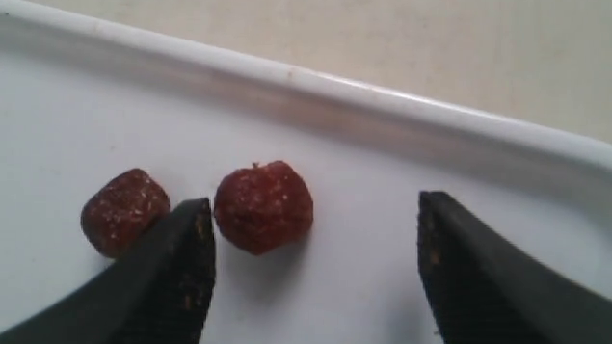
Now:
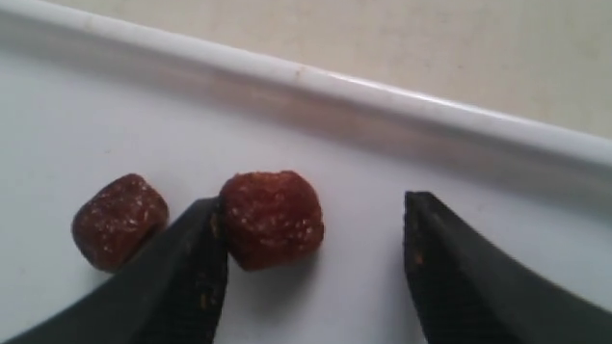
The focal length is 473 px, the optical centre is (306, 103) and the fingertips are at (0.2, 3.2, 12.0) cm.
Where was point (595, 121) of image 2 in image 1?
[565, 118]
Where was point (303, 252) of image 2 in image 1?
[295, 238]
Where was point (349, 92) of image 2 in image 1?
[336, 91]
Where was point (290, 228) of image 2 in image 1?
[283, 216]
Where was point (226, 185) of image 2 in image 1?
[224, 178]
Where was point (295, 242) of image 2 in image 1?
[288, 228]
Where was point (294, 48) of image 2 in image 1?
[287, 51]
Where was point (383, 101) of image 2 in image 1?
[368, 100]
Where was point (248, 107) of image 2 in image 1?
[243, 106]
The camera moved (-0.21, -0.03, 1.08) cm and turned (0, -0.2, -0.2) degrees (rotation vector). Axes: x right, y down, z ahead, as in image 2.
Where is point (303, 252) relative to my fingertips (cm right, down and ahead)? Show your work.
In image 1: (295, 238)
Lens distortion: small
Corrected for the turn = (295, 238) rotated by (0, 0.2, 0.2) degrees = (296, 238)
Shift in y = 238 - 252 = -14 px
Pixels from centre = 238 - 103 = 135 px
Depth = (focal length * move down - pixels from centre * move ahead) / shift = (473 * (-0.03) - 135 * 1.08) / (-14) = (-14.19 - 145.8) / (-14) = -159.99 / (-14) = 11.4 cm
Right of the camera = (x - centre x) * depth / focal length = (303 - 306) * 11.4 / 473 = -0.1 cm
Down from the camera = (y - centre y) * depth / focal length = (252 - 103) * 11.4 / 473 = 3.6 cm
From the fingertips = (right, down, depth) - fingertips = (-0.1, 3.6, 11.4) - (0.2, 3.2, 12.0) = (-0.3, 0.4, -0.6) cm
If I closed now, would that point be between the fingertips? yes
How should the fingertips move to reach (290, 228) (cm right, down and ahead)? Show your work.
In image 1: (283, 216)
Lens distortion: small
Corrected for the turn = (283, 216) rotated by (0, 0.2, 0.2) degrees = (284, 216)
Shift in y = 216 - 228 = -12 px
Pixels from centre = 216 - 103 = 113 px
Depth = (focal length * move down - pixels from centre * move ahead) / shift = (473 * (-0.03) - 113 * 1.08) / (-12) = (-14.19 - 122.04) / (-12) = -136.23 / (-12) = 11.4 cm
Right of the camera = (x - centre x) * depth / focal length = (290 - 306) * 11.4 / 473 = -0.4 cm
Down from the camera = (y - centre y) * depth / focal length = (228 - 103) * 11.4 / 473 = 3.0 cm
From the fingertips = (right, down, depth) - fingertips = (-0.4, 3.0, 11.4) - (0.2, 3.2, 12.0) = (-0.6, -0.2, -0.6) cm
If I closed now, would that point be between the fingertips? yes
